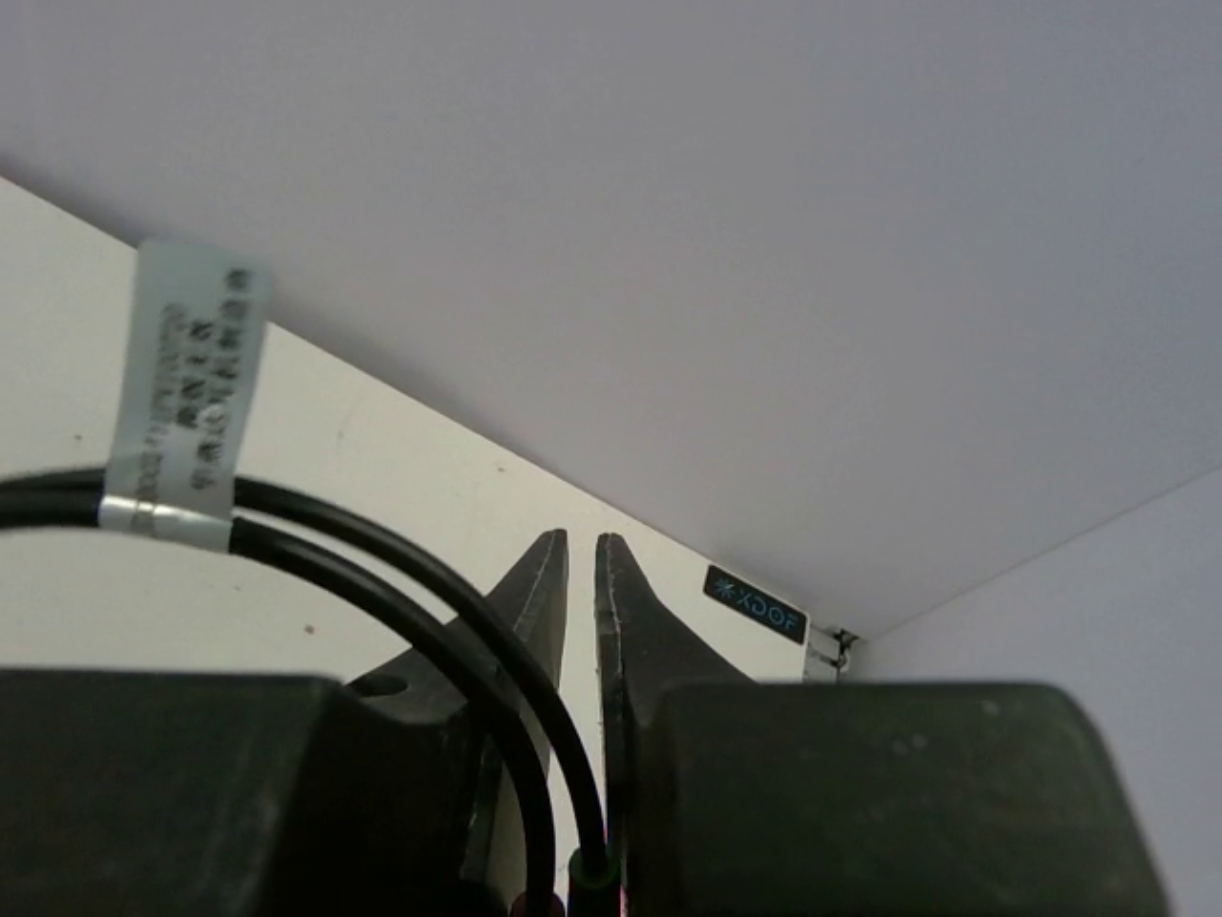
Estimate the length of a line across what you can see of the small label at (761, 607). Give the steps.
Physical span ~ 11.0 cm
Edge pixels: (707, 579), (807, 631)
Span in pixels = sqrt((807 - 707)**2 + (631 - 579)**2) = 113 px
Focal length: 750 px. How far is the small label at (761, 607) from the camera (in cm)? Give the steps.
Depth = focal length * physical span / span in pixels = 750 * 11.0 / 113 = 73.0 cm
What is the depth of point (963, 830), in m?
0.031
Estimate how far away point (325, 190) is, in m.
0.524
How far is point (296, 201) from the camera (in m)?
0.538
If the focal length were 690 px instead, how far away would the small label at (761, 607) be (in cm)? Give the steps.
Depth = focal length * physical span / span in pixels = 690 * 11.0 / 113 = 67.2 cm
